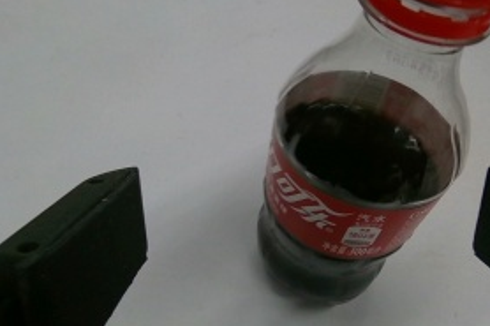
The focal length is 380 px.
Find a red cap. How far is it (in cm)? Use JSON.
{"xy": [439, 4], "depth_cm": 9.7}
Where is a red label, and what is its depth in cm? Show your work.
Position in the image: (355, 231)
Opposite edges: (264, 183), (407, 238)
Span in the image = √((407 - 264)² + (238 - 183)²) = 153 px
Actual span ≈ 6.0 cm
Distance = focal length × actual span / span in the image = 380 × 6.0 / 153 = 14.9 cm
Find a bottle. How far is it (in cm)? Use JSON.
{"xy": [367, 154], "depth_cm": 12.3}
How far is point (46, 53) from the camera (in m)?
0.268
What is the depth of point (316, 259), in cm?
15.7
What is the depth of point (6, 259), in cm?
6.1
